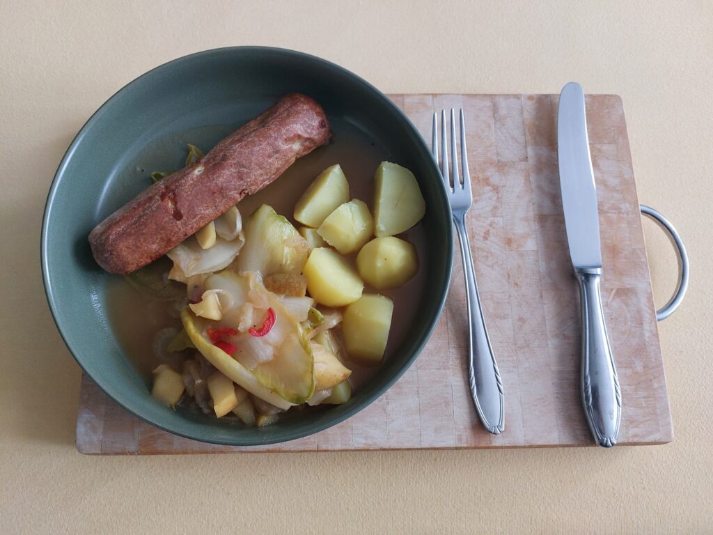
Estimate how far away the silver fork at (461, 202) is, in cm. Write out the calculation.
Edge pixels: (445, 110), (492, 434)
Actual size parallel to the image plane ≈ 20.4 cm
Apparent size = √((492 − 445)² + (434 − 110)²) = 327 px
Focal length ≈ 510 px
Depth = focal length × actual size ÷ apparent size = 510 × 20.4 ÷ 327 = 31.8 cm
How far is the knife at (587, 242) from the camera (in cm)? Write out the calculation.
Edge pixels: (564, 85), (608, 448)
Actual size parallel to the image plane ≈ 23.3 cm
Apparent size = √((608 − 564)² + (448 − 85)²) = 366 px
Depth = focal length × actual size ÷ apparent size = 510 × 23.3 ÷ 366 = 32.5 cm
